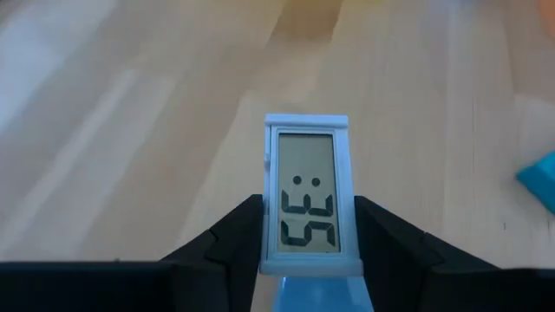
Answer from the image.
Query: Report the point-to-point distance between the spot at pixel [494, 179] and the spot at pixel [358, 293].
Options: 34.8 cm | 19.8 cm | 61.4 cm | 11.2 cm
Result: 11.2 cm
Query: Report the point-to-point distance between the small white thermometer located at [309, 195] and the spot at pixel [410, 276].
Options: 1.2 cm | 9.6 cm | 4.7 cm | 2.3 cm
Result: 4.7 cm
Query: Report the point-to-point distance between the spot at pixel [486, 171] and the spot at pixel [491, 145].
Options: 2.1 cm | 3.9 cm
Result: 2.1 cm
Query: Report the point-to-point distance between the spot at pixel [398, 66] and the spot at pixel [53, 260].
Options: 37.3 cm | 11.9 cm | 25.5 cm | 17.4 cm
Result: 25.5 cm
